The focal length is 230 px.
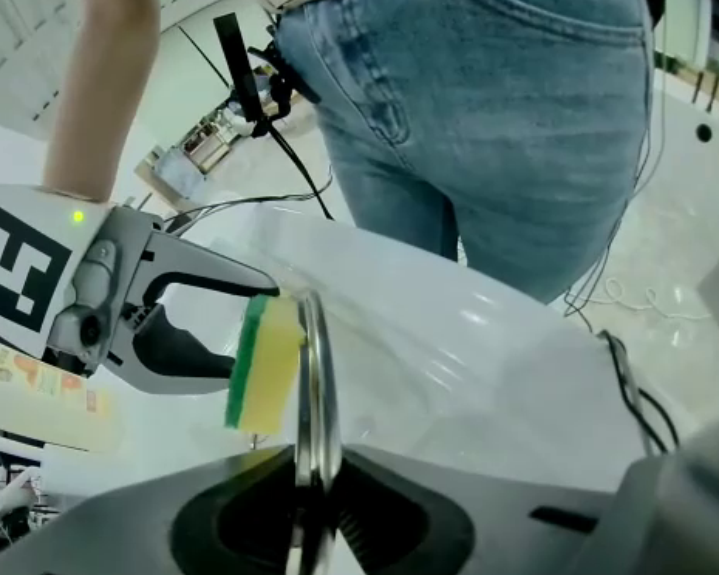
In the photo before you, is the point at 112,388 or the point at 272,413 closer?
the point at 272,413

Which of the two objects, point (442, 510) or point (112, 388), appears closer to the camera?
point (442, 510)

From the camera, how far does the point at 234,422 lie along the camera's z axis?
0.349ft

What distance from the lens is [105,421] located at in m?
0.161

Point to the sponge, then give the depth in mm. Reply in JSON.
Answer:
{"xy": [255, 362], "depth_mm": 107}

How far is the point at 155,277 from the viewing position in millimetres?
113

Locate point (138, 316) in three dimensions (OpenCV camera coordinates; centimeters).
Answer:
(-14.9, 1.4, 11.5)

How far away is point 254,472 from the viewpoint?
58 millimetres

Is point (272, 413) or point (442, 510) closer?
point (442, 510)

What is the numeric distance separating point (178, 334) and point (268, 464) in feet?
0.458

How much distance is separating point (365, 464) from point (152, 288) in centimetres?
15.9

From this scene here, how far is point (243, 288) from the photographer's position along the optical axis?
0.491 ft

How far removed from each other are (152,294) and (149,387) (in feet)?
0.234

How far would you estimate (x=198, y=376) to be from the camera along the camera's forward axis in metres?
0.137

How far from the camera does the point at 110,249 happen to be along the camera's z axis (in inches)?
3.46

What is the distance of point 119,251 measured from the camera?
0.094 m

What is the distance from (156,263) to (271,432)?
0.422 ft

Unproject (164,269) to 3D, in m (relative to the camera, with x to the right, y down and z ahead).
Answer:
(-0.120, -0.016, 0.116)

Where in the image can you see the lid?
(313, 379)
